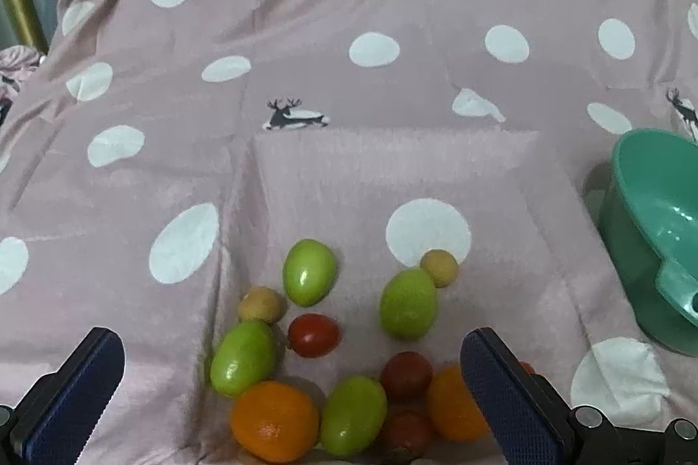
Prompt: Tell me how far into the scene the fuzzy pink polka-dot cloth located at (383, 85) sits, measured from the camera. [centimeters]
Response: 45.7 cm

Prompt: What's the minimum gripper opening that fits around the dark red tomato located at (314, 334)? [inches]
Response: 1.3 in

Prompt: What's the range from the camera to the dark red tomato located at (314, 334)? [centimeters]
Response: 23.3 cm

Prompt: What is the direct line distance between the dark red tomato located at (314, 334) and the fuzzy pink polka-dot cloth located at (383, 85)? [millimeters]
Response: 330 mm

